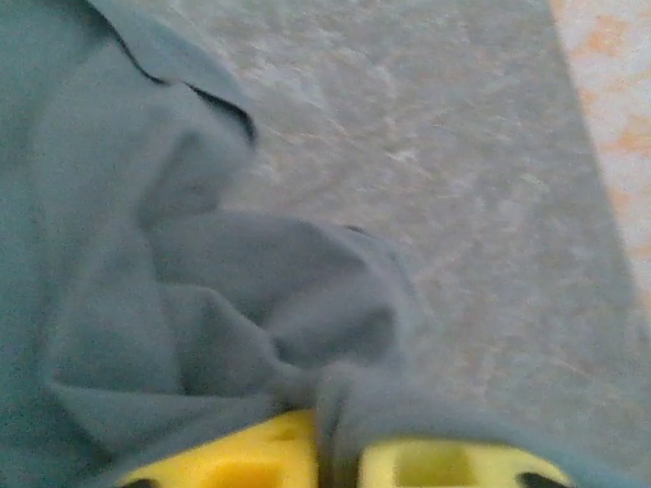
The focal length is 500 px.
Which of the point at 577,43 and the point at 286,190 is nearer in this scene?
the point at 286,190

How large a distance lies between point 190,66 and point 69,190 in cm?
12.4

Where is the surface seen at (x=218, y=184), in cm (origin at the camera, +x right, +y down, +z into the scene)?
(-5.2, -2.9, 24.3)

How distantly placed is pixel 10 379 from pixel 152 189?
84 mm

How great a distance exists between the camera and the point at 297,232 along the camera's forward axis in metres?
0.244

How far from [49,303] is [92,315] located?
0.071 feet

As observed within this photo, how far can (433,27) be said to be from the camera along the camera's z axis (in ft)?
1.510

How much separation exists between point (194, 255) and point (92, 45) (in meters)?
0.128

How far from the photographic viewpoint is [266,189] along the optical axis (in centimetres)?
30.8

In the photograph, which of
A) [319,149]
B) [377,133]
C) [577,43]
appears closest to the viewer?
[319,149]

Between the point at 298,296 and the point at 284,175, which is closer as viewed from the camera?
the point at 298,296

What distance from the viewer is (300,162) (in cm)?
32.9

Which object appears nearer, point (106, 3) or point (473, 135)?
point (106, 3)

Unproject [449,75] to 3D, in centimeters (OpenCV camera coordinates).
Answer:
(11.4, -15.5, 45.6)

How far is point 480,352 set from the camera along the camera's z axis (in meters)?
0.395

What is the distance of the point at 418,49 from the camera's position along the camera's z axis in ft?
1.437

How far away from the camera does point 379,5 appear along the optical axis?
0.418 meters

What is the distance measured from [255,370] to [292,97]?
0.661 feet

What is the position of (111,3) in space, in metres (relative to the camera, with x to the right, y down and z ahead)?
(-0.112, -0.126, 0.259)

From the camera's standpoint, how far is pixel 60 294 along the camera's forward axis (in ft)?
0.586

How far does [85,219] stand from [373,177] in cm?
22.3

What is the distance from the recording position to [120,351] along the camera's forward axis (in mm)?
179

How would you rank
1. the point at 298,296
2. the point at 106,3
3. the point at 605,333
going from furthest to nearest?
the point at 605,333
the point at 106,3
the point at 298,296
